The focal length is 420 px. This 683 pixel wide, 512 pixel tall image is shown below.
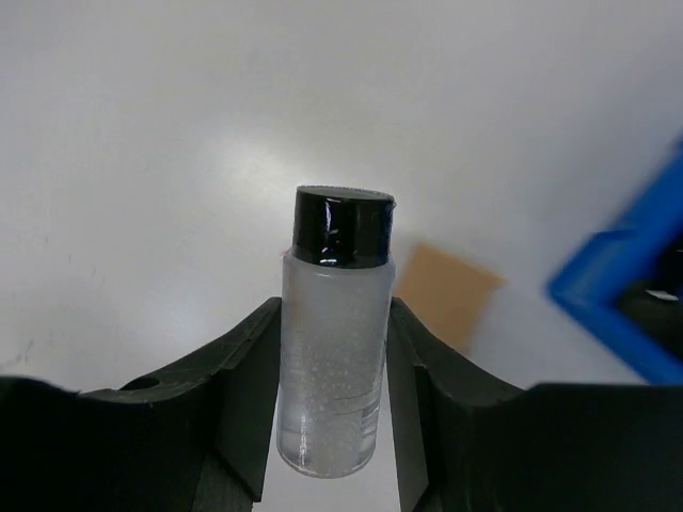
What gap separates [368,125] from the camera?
0.307m

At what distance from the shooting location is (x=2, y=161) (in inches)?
13.57

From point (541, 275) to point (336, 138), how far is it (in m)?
0.177

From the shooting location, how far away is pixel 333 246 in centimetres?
12.1

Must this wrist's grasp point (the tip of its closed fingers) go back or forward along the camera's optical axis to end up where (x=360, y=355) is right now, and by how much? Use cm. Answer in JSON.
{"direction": "back", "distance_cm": 2.2}

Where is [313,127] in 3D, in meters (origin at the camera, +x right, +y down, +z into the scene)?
(-0.028, -0.094, 0.312)

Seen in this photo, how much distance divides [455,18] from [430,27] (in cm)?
1.8

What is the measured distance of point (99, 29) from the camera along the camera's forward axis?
0.332 metres

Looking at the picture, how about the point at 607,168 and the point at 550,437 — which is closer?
the point at 550,437

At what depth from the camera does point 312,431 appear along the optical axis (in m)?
0.132

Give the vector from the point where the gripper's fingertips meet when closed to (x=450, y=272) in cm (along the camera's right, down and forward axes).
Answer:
(7.6, -0.5, 14.8)

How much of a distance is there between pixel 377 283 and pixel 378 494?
254 mm

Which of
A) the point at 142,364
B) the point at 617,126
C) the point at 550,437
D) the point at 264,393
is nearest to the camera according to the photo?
the point at 550,437

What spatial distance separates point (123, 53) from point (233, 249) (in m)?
0.181

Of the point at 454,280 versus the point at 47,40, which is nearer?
the point at 454,280

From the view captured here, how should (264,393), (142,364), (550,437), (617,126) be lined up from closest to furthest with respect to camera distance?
(550,437) → (264,393) → (617,126) → (142,364)

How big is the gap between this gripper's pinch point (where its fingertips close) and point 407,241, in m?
0.164

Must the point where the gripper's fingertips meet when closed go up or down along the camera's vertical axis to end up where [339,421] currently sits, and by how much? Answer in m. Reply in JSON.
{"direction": "down", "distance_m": 0.034}

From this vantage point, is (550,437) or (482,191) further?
(482,191)

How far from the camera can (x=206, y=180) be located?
0.323 metres

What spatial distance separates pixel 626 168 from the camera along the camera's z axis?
286mm

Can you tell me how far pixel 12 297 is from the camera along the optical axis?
0.346 meters

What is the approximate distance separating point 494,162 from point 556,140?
45 mm

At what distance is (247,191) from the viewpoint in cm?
31.9

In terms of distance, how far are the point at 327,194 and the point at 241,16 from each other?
267mm

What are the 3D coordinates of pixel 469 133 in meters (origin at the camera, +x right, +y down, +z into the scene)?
(0.084, -0.085, 0.299)

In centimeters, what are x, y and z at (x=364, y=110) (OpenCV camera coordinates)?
(1.0, -10.5, 30.7)
